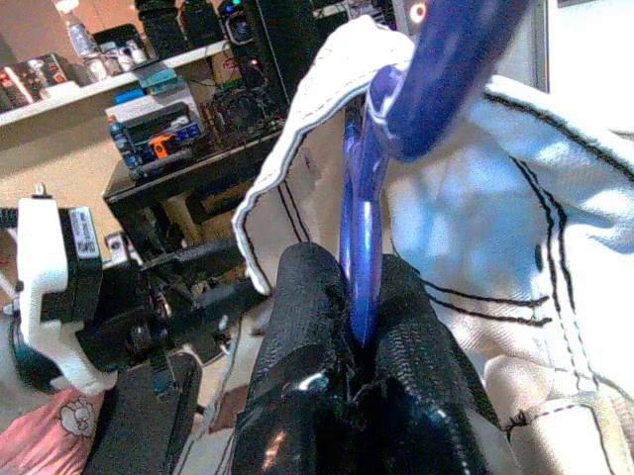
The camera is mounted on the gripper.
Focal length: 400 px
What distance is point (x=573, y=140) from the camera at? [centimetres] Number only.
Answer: 8.4
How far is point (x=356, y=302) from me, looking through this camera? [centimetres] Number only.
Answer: 6.7
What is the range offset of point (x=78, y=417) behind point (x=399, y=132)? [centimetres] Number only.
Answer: 66.4
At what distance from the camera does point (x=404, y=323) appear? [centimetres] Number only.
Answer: 6.5
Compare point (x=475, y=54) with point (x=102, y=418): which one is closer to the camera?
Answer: point (x=475, y=54)
